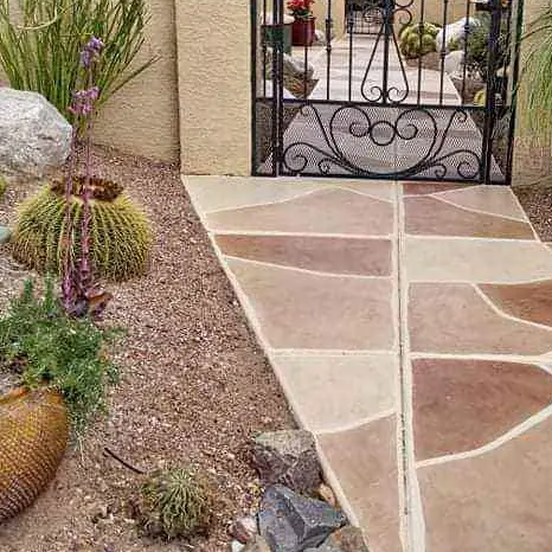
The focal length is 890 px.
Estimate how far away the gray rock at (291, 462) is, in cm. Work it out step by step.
Endpoints: (252, 462), (320, 462)
Actual size ≈ 19.9 cm
Apparent size = 320 - 252 = 68 px
Distance = focal length · actual size / apparent size = 890 · 19.9 / 68 = 260.5 cm
